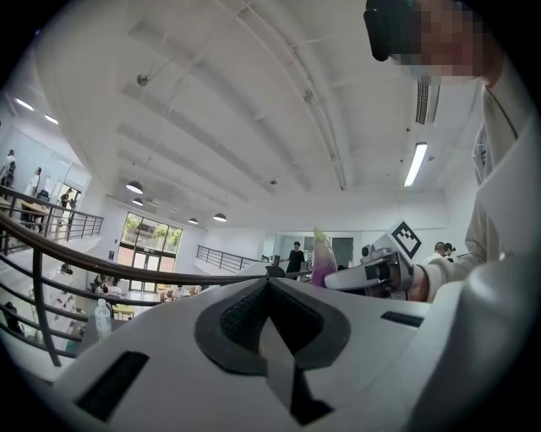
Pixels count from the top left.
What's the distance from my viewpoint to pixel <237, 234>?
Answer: ~6.051 m
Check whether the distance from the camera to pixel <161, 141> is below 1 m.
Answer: No
